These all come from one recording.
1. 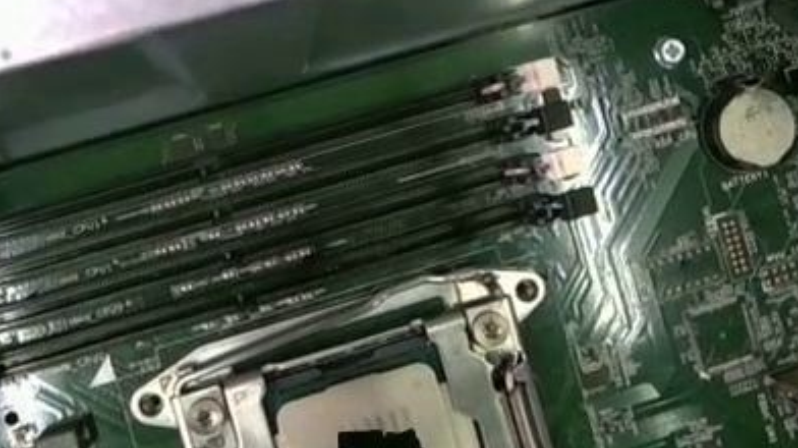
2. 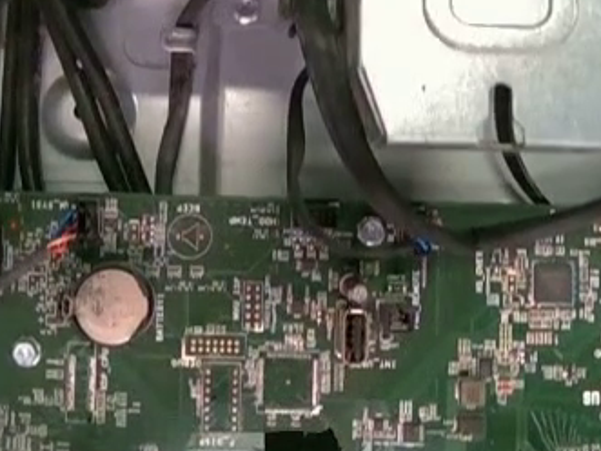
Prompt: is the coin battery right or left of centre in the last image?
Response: Left

